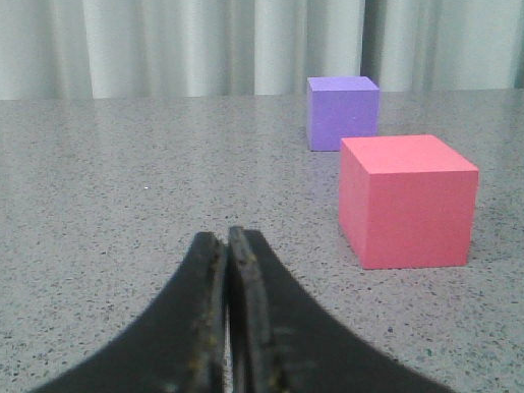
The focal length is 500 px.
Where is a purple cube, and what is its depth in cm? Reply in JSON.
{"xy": [343, 102], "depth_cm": 46.0}
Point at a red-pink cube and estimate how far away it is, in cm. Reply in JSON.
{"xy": [409, 188], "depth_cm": 27.2}
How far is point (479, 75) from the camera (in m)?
0.703
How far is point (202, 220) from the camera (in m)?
0.352
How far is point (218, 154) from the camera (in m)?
0.477
